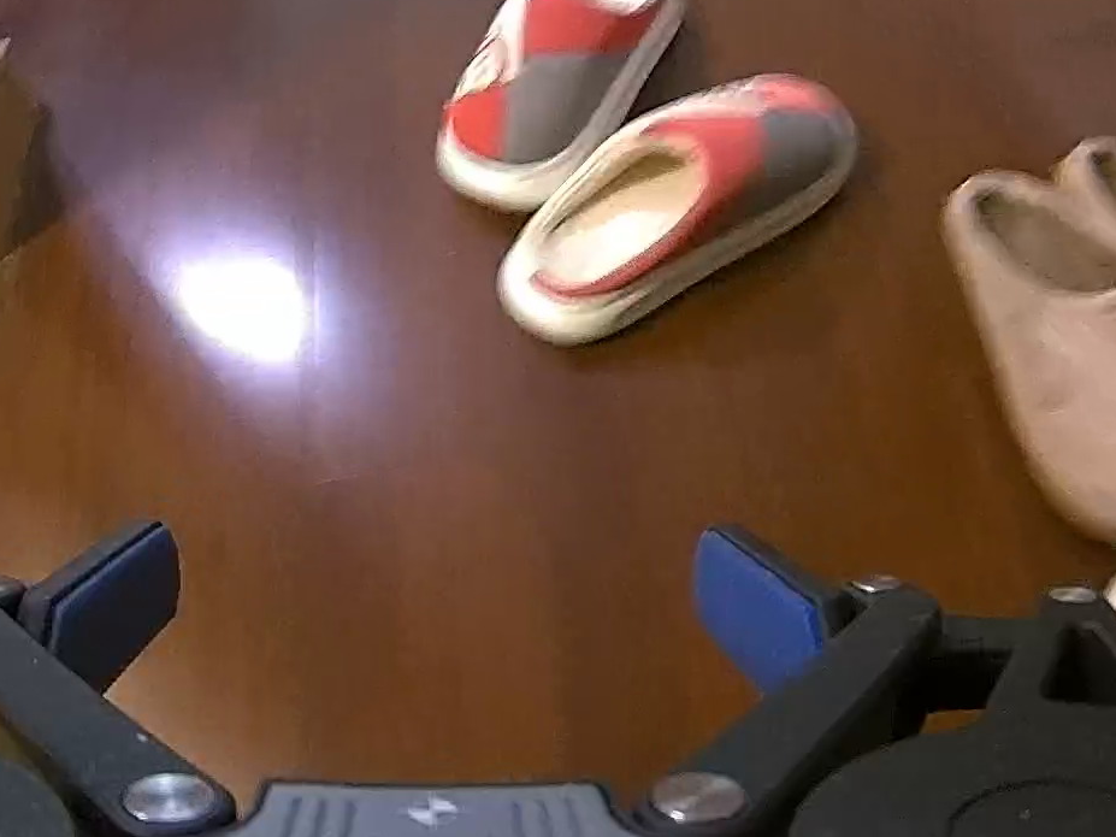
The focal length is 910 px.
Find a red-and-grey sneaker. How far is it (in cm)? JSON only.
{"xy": [708, 177], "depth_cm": 52.0}
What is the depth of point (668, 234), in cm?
53.9
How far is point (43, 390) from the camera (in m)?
0.67
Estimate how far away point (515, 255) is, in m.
0.59
